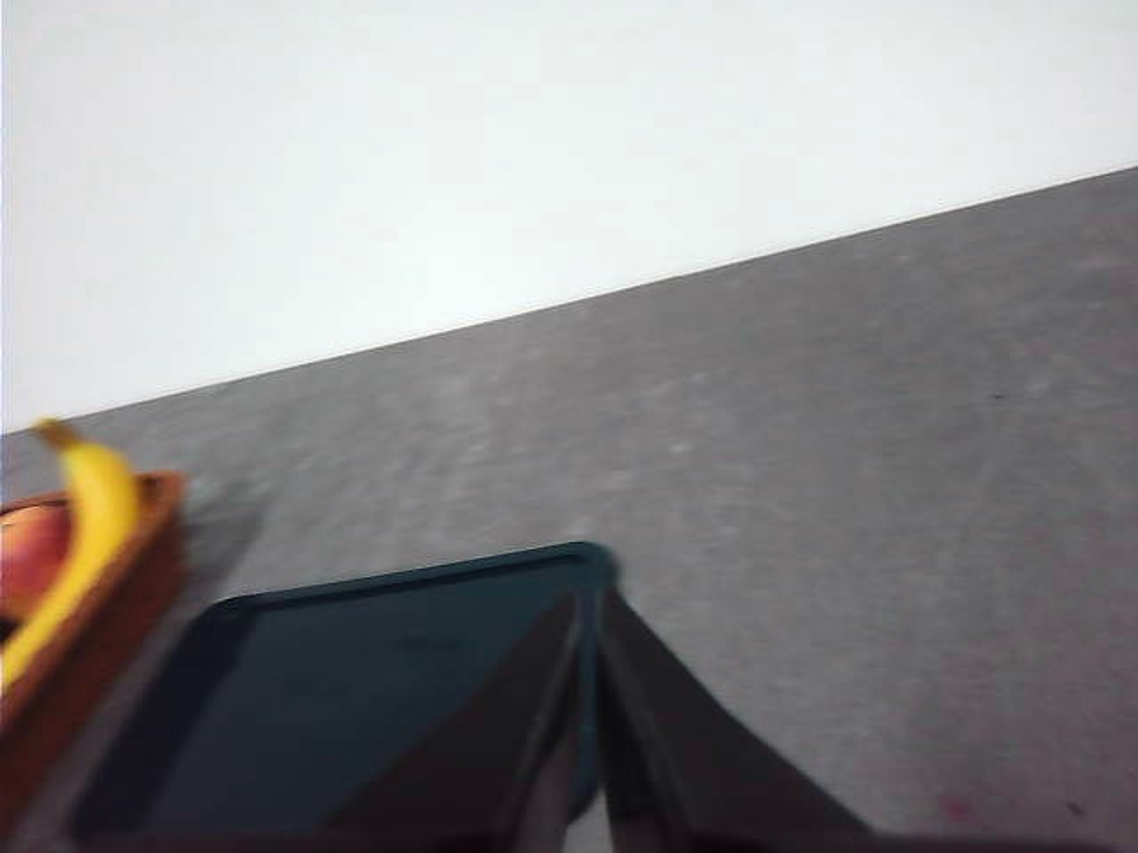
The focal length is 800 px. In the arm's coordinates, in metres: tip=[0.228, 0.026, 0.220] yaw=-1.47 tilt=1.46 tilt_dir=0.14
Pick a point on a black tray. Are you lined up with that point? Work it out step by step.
Black tray: pixel (358, 685)
Spot straight below the gripper: below the image
Offset right in the image ≈ -0.183 m
Offset up in the image ≈ 0.206 m
Image right, in the arm's axes = (cos(yaw), sin(yaw)) = (cos(-1.47), sin(-1.47)) = (0.101, -0.995)
Image up, in the arm's axes = (-sin(yaw), cos(yaw)) = (0.995, 0.101)
Move = offset right · image right + offset up · image up = -0.183 · (0.101, -0.995) + 0.206 · (0.995, 0.101) = (0.186, 0.203) m
New position = tip + move = (0.228, 0.026) + (0.186, 0.203) = (0.414, 0.229) m
Length of the move = √(0.186² + 0.203²) = 0.275 m
Lined up (within 0.02 m)? 0.275 ≥ 0.02, so no
